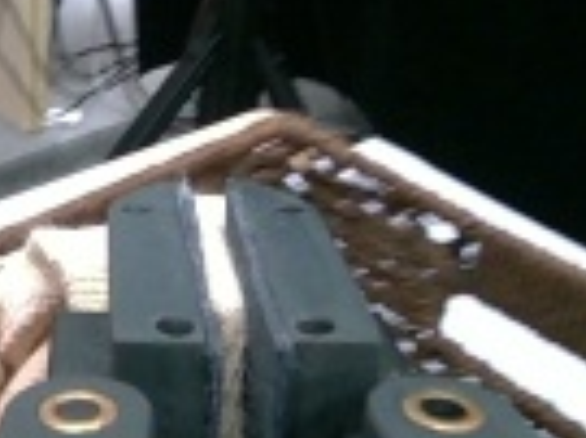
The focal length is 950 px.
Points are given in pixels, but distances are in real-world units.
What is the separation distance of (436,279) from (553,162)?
3.802 ft

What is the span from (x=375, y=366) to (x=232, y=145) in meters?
0.279

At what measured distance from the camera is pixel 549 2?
4.516 ft

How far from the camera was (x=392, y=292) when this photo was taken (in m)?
0.356

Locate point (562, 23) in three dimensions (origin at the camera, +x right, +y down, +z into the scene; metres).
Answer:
(0.356, -0.267, 1.372)

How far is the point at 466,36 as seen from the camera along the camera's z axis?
4.882ft

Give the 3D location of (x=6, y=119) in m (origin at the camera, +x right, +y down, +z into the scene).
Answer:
(-0.568, -0.199, 1.803)

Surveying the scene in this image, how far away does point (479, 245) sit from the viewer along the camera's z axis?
326 mm

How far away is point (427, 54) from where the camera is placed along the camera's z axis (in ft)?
5.086

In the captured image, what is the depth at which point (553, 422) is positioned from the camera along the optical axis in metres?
0.324

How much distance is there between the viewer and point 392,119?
1647 millimetres

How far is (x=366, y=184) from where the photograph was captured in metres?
0.351

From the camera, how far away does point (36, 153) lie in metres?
1.720

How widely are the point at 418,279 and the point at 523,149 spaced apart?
3.858 feet

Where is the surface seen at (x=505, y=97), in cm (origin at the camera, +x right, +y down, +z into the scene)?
(30.3, -18.0, 147.3)

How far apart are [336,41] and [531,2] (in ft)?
1.199
